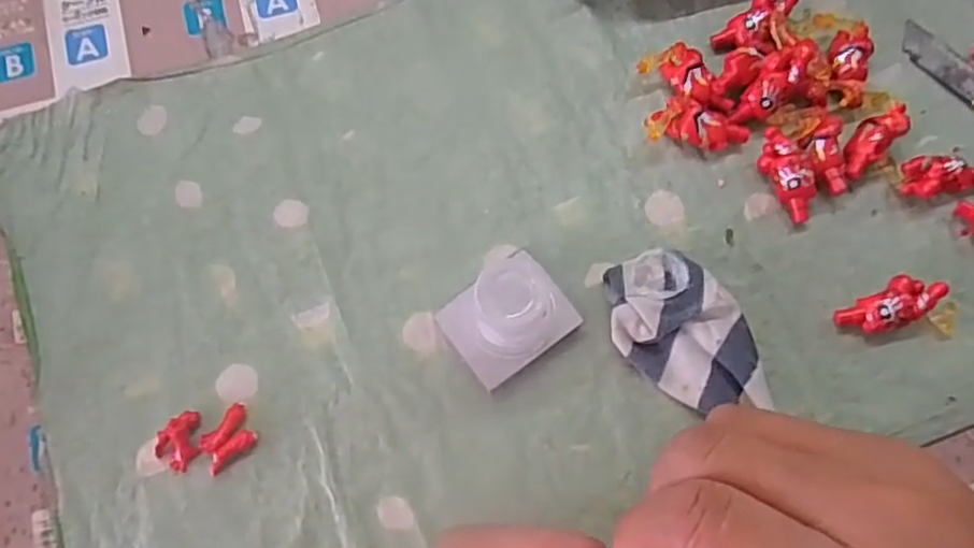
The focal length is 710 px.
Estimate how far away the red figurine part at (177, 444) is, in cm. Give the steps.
Endpoints: (184, 410), (184, 472)
True size ~ 2.5 cm
Apparent size = 472 - 410 = 62 px
Distance = focal length * true size / apparent size = 710 * 2.5 / 62 = 28.6 cm
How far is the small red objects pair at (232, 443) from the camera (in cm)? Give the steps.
Endpoints: (241, 403), (212, 475)
True size ~ 3.2 cm
Apparent size = sqrt((241 - 212)**2 + (475 - 403)**2) = 78 px
Distance = focal length * true size / apparent size = 710 * 3.2 / 78 = 29.1 cm
